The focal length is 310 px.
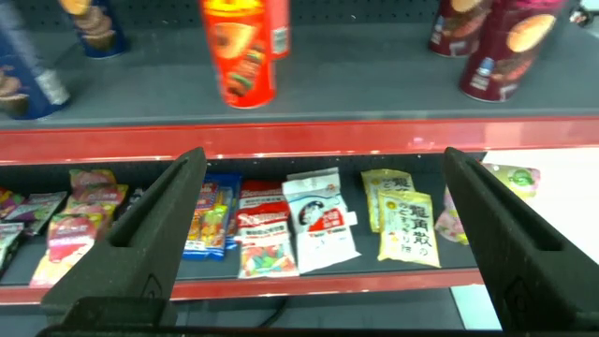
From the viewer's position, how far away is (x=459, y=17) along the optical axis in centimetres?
44.1

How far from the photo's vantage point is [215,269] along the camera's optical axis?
0.684 meters

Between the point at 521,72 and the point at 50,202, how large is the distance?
1037 mm

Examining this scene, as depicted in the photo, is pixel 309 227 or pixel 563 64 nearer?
pixel 563 64

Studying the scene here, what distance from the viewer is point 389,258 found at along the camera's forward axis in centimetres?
69.8

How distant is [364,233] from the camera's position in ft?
2.451

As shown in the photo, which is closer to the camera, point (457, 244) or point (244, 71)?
point (244, 71)

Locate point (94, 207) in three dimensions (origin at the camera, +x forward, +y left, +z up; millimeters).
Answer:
(762, 504, -89)

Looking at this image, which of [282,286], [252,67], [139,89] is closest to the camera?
[252,67]

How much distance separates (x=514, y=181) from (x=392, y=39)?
39.1 cm

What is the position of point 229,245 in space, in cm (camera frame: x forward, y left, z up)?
(71.6, 15.9, -17.3)

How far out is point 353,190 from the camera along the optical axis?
0.835m

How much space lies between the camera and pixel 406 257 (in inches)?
27.08

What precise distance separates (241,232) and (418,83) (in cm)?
49.4

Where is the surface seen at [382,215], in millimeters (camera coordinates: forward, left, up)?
(756, -205, -110)

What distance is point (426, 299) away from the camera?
1.029 m

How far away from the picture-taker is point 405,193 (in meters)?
0.800

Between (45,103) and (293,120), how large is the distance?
29.3 cm

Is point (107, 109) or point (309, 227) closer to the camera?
point (107, 109)

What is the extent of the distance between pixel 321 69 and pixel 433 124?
0.578 ft

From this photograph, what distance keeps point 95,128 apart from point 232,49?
190 millimetres

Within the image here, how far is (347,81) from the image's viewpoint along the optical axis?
424 mm

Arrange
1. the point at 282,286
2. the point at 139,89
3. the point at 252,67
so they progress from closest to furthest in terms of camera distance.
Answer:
the point at 252,67 → the point at 139,89 → the point at 282,286
